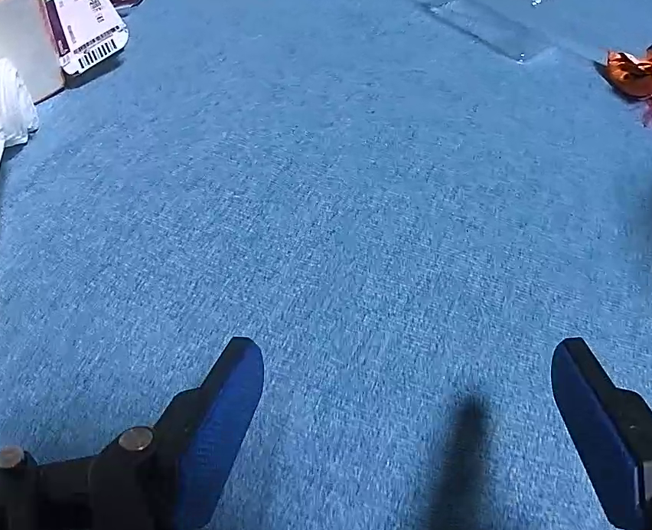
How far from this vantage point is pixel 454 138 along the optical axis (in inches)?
7.98

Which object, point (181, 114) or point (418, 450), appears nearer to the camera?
point (418, 450)

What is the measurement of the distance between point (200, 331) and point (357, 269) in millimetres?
58

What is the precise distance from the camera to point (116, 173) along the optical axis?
190 mm

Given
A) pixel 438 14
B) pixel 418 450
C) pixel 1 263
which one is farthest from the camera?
pixel 438 14

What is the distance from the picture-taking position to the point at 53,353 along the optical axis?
0.474ft

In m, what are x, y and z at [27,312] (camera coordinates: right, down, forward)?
(-0.114, 0.020, 0.152)

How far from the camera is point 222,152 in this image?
0.20 metres

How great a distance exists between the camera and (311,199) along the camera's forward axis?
18.2cm

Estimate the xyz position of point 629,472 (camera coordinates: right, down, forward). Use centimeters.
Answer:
(5.1, 3.8, 6.4)

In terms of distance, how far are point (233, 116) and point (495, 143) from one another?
123 millimetres

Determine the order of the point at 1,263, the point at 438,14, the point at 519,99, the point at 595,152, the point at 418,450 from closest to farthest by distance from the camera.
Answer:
the point at 418,450
the point at 1,263
the point at 595,152
the point at 519,99
the point at 438,14

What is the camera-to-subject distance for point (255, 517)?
0.391ft

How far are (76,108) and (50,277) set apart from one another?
10.5 cm

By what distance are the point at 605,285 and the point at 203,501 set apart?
0.16 metres

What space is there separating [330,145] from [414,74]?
7.2 cm

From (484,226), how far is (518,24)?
0.629 ft

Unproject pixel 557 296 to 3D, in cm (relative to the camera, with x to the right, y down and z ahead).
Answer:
(8.4, 1.3, 15.7)

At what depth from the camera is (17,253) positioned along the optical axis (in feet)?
0.55

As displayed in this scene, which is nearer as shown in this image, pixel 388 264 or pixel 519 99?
pixel 388 264

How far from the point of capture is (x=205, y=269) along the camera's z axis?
16.4 centimetres

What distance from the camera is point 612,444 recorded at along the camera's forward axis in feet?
0.23

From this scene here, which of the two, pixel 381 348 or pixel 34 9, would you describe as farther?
pixel 34 9
